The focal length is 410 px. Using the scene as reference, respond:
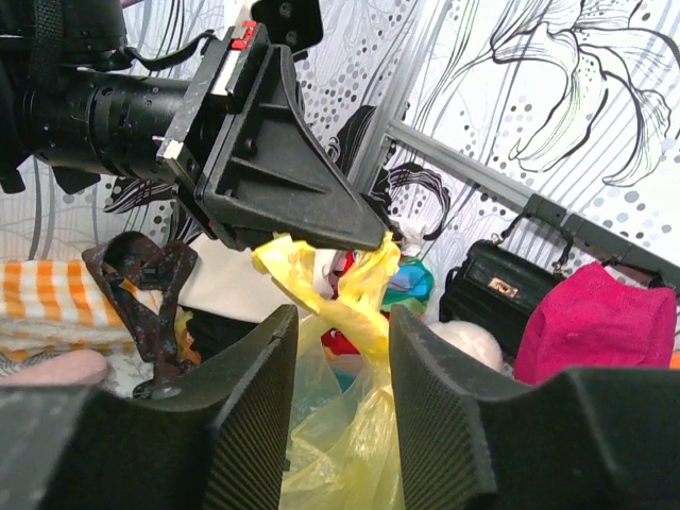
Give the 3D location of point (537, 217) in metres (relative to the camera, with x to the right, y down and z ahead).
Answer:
(0.303, -0.068, 0.638)

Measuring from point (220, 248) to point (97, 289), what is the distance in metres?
0.207

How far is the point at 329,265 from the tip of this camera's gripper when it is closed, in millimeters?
528

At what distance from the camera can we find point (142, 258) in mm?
683

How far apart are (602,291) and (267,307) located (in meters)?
0.473

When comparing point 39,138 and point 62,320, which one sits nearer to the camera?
point 39,138

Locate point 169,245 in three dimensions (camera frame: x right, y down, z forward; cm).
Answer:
(-29.8, -2.6, 71.3)

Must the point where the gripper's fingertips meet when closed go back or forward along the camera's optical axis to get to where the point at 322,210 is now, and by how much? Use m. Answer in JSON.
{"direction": "forward", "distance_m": 0.043}

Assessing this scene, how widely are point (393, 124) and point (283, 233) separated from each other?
753mm

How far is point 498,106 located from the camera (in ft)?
2.389

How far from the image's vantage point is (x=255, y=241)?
220 millimetres

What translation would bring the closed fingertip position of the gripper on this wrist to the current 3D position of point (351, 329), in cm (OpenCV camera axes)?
(0.4, 1.2, 3.5)

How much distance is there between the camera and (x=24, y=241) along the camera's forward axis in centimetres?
62.8

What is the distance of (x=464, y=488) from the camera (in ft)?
0.211

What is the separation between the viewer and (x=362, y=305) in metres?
0.184

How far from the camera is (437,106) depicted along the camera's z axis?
2.695 ft

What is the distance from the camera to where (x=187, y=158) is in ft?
0.615

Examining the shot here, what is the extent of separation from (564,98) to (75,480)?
0.773 meters

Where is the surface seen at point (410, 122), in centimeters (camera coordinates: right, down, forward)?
(14.5, -29.1, 86.8)

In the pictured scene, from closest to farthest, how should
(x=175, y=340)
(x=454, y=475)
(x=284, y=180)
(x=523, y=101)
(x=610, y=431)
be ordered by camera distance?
(x=610, y=431), (x=454, y=475), (x=284, y=180), (x=175, y=340), (x=523, y=101)

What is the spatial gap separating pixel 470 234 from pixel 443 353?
724 millimetres

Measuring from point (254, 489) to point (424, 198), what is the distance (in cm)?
81.2

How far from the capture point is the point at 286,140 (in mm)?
203

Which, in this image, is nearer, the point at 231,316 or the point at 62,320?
the point at 62,320

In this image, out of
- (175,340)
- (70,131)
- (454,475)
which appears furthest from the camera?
(175,340)

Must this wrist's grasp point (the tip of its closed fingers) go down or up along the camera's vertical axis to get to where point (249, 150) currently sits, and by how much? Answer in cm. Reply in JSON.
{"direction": "up", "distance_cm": 7.2}
